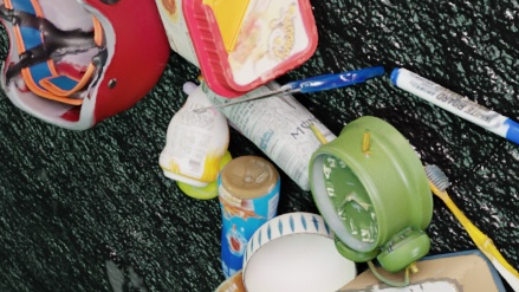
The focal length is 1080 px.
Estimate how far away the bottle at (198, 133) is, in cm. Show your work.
Opposite edges: (213, 103), (182, 190)
Actual size parallel to the image plane ≈ 9.4 cm
Size in pixels = √((213 − 182)² + (190 − 103)²) = 92 px
Distance from the camera = focal length × actual size / size in pixels = 1080 × 9.4 / 92 = 110.3 cm
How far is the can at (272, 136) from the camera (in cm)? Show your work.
Opposite edges: (221, 109), (310, 187)
Actual size parallel to the image plane ≈ 11.3 cm
Size in pixels = √((310 − 221)² + (187 − 109)²) = 118 px
Distance from the camera = focal length × actual size / size in pixels = 1080 × 11.3 / 118 = 103.4 cm
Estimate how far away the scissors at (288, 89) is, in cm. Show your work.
Opposite edges: (211, 102), (385, 72)
Actual size parallel to the image plane ≈ 14.9 cm
Size in pixels = √((385 − 211)² + (102 − 72)²) = 177 px
Distance from the camera = focal length × actual size / size in pixels = 1080 × 14.9 / 177 = 90.9 cm
